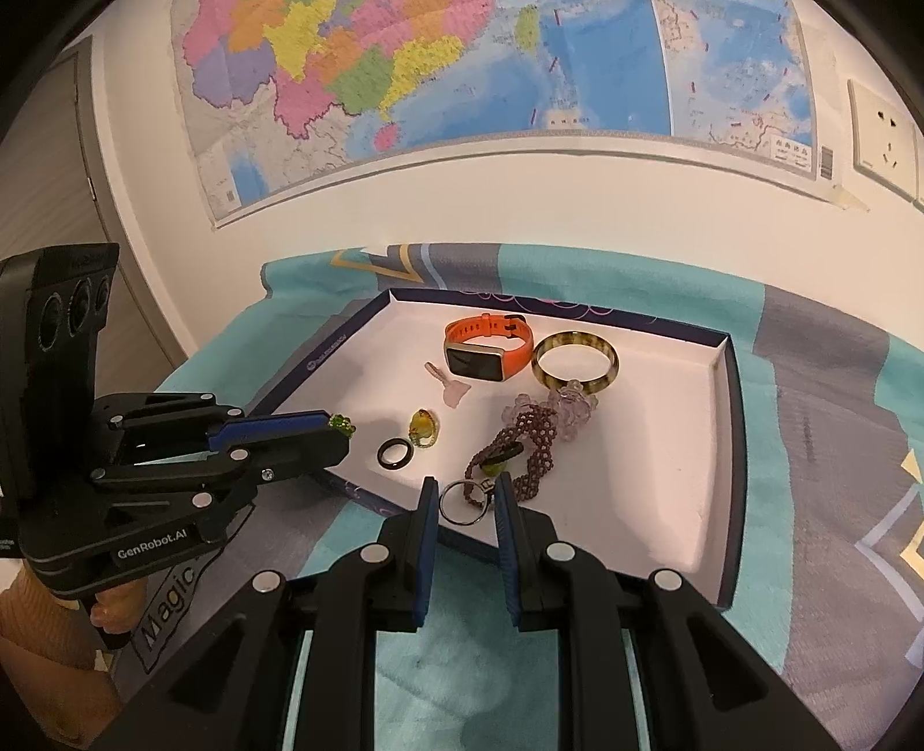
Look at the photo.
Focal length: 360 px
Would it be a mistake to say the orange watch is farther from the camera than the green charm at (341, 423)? No.
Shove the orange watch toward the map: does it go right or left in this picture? Left.
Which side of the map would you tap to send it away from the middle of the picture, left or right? Right.
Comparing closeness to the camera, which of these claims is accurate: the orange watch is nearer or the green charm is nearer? The green charm is nearer.
